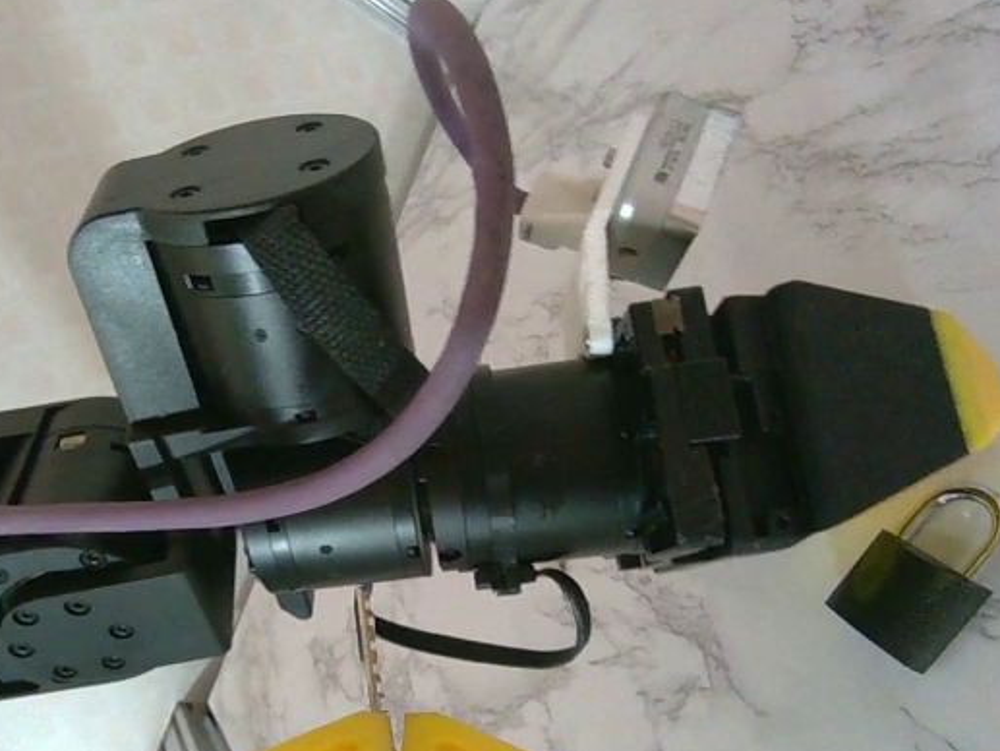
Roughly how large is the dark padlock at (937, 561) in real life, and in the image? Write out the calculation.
Real size: about 5.1 cm
Edge pixels: (872, 640), (993, 494)
Size in pixels = sqrt((993 - 872)^2 + (640 - 494)^2) = 190 px
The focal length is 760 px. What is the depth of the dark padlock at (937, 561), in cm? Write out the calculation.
Depth = focal length * real size / size in pixels = 760 * 5.1 / 190 = 20.4 cm
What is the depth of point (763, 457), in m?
0.178
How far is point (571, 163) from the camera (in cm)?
47.1
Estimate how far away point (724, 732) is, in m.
0.250
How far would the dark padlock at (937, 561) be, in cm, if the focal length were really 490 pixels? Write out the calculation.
Depth = focal length * real size / size in pixels = 490 * 5.1 / 190 = 13.2 cm
